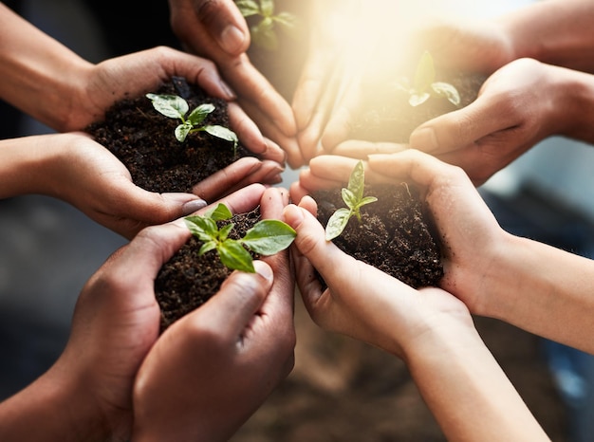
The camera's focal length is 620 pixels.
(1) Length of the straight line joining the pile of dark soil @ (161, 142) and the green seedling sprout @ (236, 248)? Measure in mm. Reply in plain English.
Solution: I'd say 112 mm.
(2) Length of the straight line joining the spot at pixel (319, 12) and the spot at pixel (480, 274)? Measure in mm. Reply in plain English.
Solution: I'd say 248 mm.
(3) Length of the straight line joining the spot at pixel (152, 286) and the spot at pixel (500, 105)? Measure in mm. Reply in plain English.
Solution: I'd say 240 mm.
